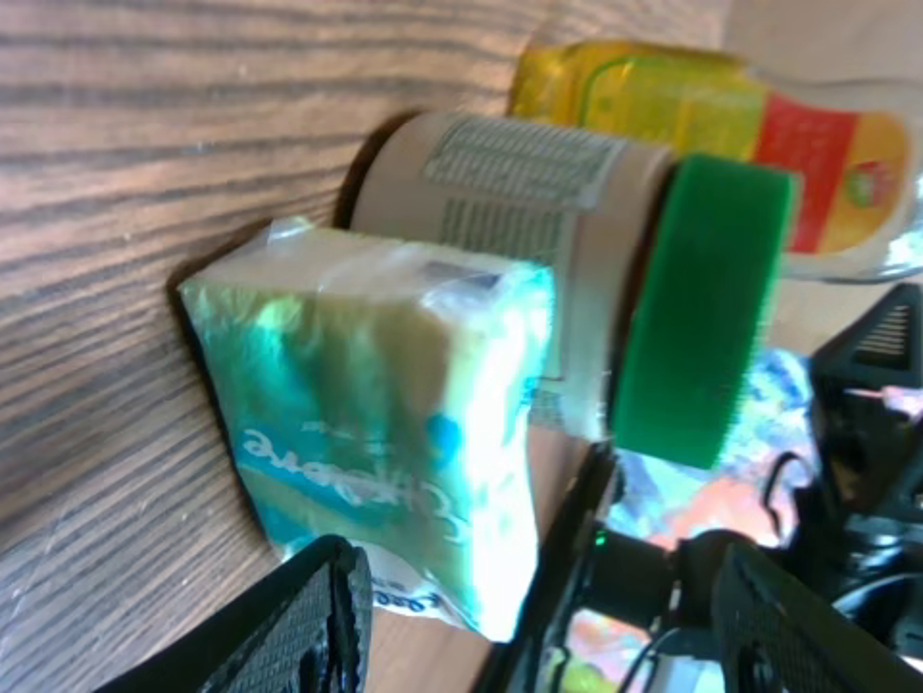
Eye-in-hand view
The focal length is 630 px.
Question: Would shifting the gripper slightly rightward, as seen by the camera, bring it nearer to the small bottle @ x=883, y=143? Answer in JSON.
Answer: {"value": "yes"}

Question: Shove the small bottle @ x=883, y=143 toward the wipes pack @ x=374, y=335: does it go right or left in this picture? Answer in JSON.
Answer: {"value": "left"}

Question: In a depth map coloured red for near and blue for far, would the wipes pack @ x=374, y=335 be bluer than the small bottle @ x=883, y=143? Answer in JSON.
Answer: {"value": "no"}

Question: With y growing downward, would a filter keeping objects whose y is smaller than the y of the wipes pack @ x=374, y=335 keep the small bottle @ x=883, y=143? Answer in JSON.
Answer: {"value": "yes"}

